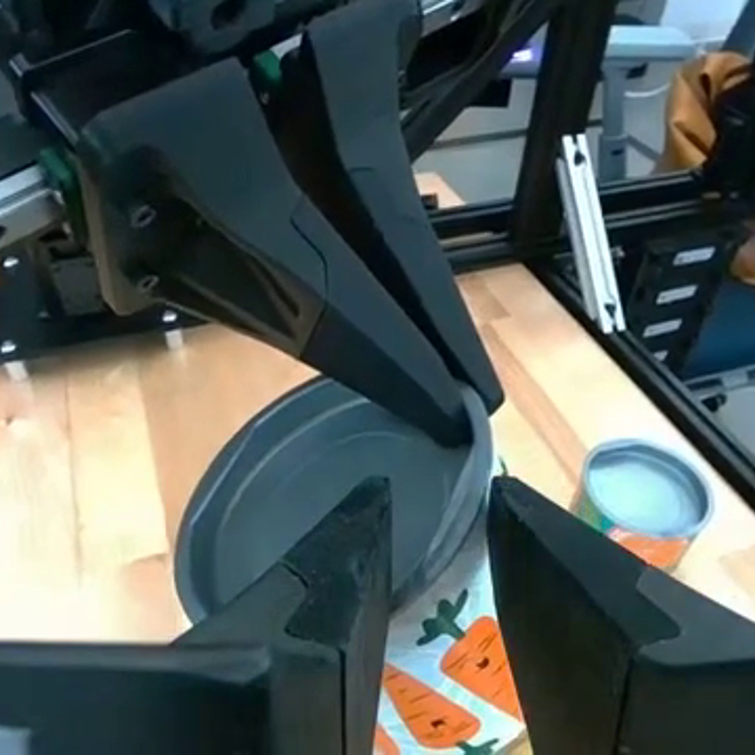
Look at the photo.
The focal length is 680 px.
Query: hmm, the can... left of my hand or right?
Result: right
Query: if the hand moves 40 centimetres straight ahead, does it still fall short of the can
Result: No
